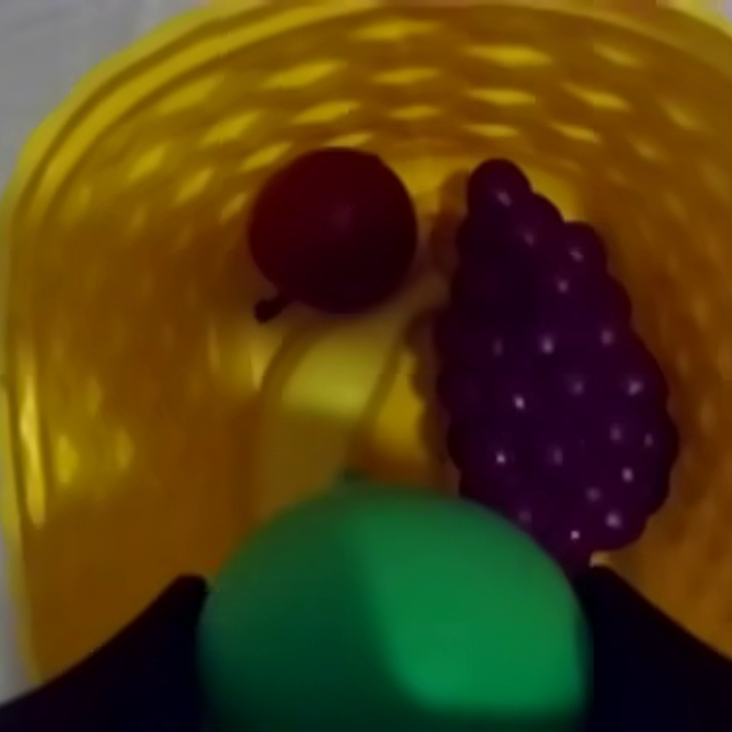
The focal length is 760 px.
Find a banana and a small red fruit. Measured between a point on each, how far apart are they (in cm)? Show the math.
Banana: at (326, 398), depth ≈ 23.9 cm
Small red fruit: at (331, 228), depth ≈ 21.8 cm
Difference across the image ≈ 5.0 cm
Depth difference = 23.9 − 21.8 = 2.1 cm
Total distance = √(difference across the image² + depth difference²) = √(5.0² + 2.1²) = 5.4 cm
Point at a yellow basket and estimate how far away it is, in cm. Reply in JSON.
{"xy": [100, 390], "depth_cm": 19.6}
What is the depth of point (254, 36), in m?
0.165
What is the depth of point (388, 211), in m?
0.222
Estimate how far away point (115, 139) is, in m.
0.176
